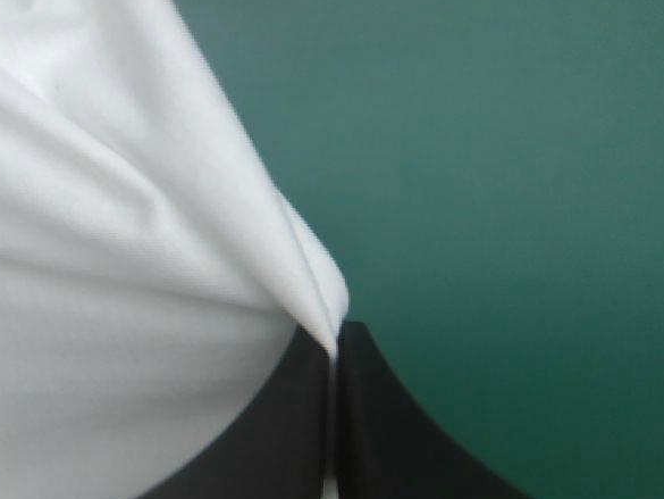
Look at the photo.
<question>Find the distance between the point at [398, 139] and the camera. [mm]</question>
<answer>191 millimeters</answer>
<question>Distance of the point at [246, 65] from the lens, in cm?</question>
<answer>17.7 centimeters</answer>
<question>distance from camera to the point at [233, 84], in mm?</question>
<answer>177 millimeters</answer>
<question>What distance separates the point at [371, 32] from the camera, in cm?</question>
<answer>18.3 centimeters</answer>
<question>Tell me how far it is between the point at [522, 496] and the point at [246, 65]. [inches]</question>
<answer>5.9 inches</answer>
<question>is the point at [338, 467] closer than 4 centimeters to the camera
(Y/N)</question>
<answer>N</answer>
